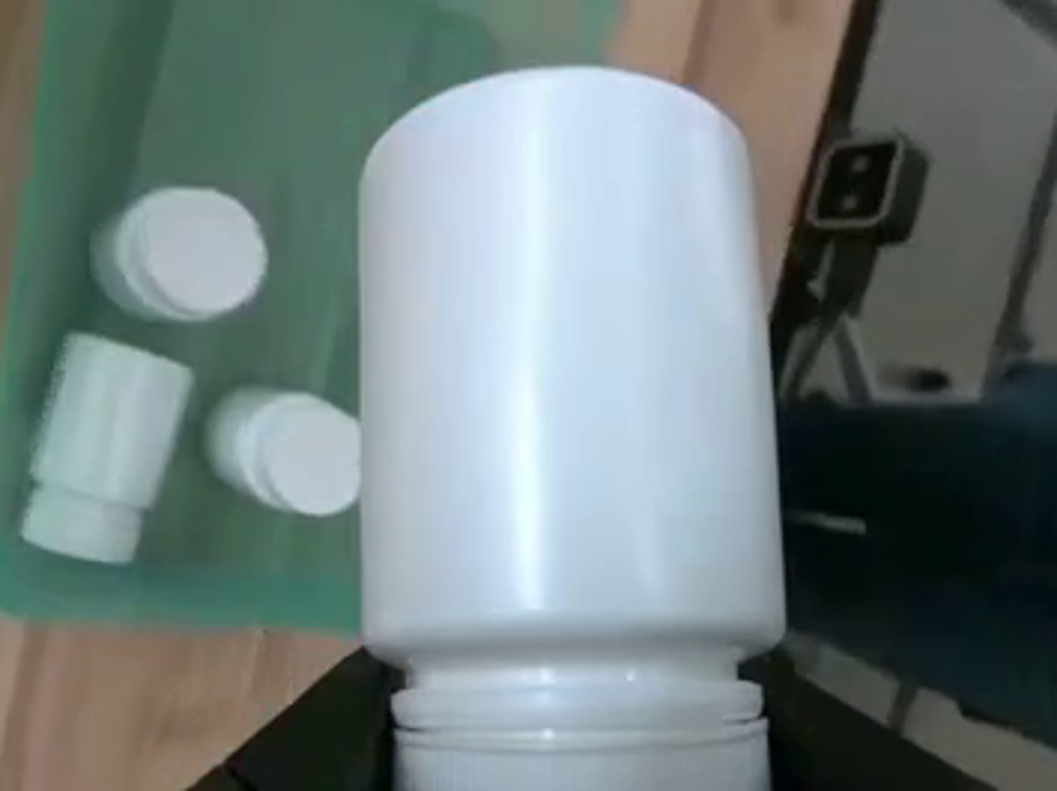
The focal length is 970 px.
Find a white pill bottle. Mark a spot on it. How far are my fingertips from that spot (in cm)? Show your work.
Where the fingertips would meet: at (580, 703), depth ≈ 11.0 cm
White pill bottle: at (574, 526), depth ≈ 8.5 cm
Forward = object depth − fingertip depth = 8.5 − 11.0 = -2.5 cm
Right of the fingertips ≈ -0.3 cm
Down from the fingertips ≈ -2.0 cm
Straight-line distance = √(forward² + right² + down²) = √((-2.5)² + (-0.3)² + (-2.0)²) = 3.2 cm
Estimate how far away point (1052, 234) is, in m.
2.15
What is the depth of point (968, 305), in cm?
203.7
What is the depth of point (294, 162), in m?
0.36
